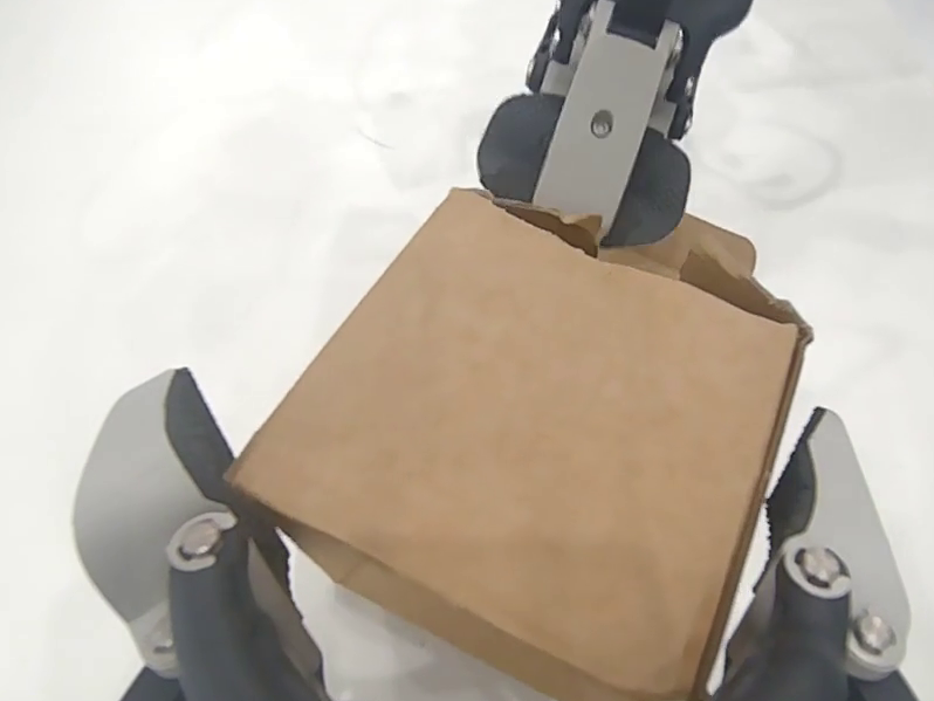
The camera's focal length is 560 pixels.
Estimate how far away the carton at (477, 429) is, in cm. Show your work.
Real size ≈ 8.2 cm
Endpoints: (314, 359), (746, 544)
Size in pixels = √((746 - 314)² + (544 - 359)²) = 470 px
Depth = focal length · real size / size in pixels = 560 · 8.2 / 470 = 9.8 cm
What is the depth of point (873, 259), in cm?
23.8
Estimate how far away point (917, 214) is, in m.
0.254
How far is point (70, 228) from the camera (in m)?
0.222
